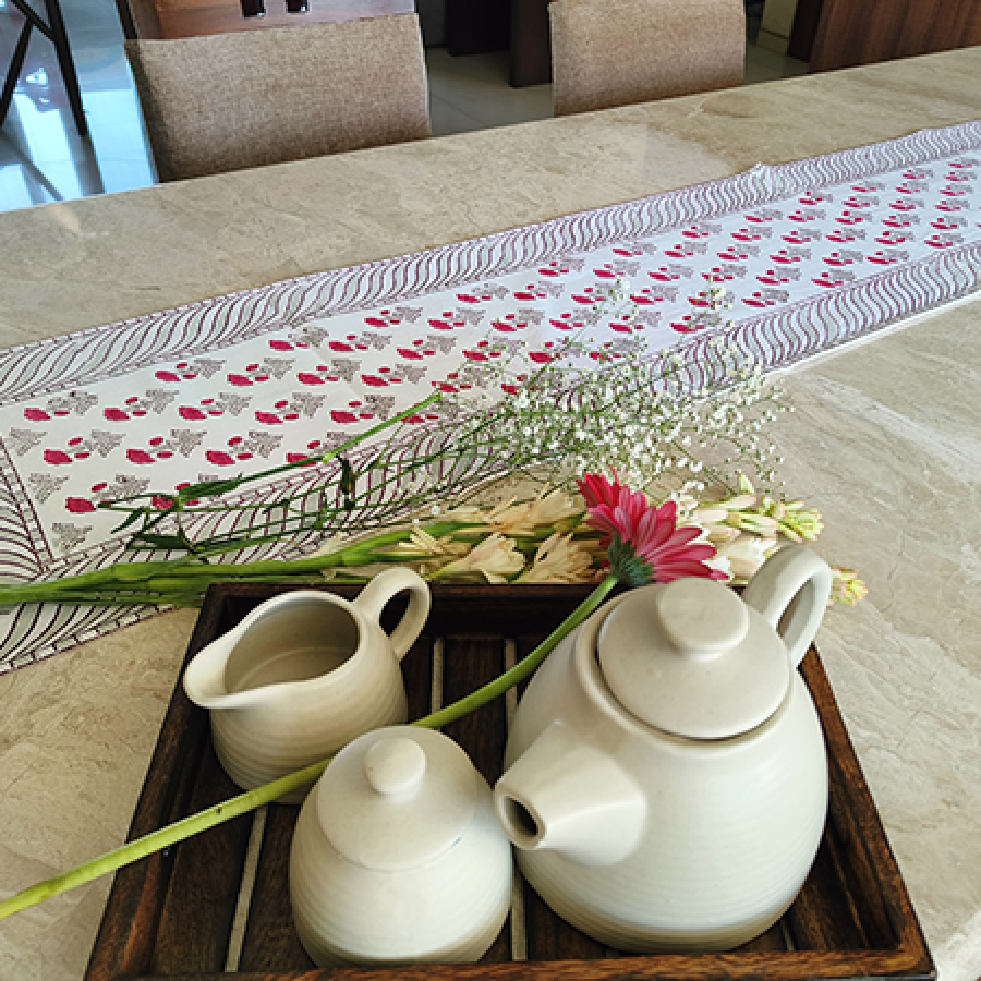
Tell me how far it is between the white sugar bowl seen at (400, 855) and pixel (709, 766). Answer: 138mm
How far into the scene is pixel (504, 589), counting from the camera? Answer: 760mm
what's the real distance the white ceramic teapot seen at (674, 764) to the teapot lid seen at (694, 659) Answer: 45mm
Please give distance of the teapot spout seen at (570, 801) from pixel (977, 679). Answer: 392mm
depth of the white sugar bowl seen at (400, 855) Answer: 550mm
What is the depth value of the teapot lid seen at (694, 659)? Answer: 555mm
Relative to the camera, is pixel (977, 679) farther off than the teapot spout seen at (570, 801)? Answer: yes
